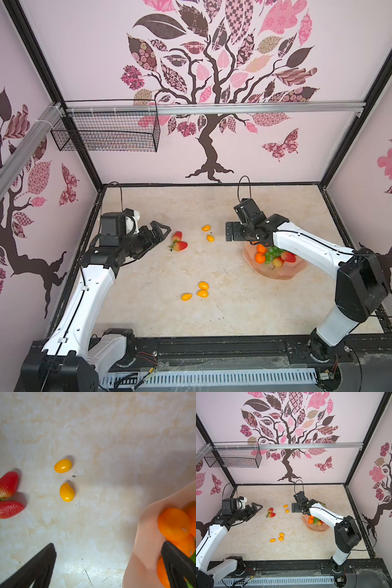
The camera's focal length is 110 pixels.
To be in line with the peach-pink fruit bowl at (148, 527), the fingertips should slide 59 mm right.
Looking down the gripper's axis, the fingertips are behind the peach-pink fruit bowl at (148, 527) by 62 mm.
